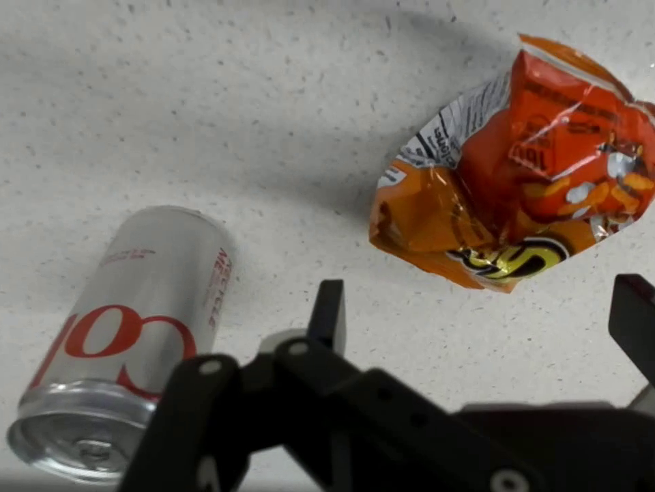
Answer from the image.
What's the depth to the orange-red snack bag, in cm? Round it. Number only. 16
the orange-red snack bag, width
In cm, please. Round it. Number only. 7
